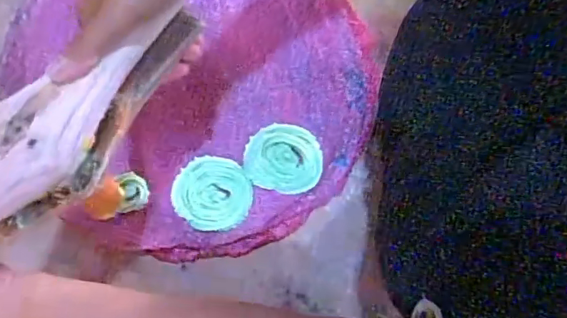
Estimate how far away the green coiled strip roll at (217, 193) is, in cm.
52.0
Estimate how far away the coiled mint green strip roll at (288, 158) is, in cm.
53.2
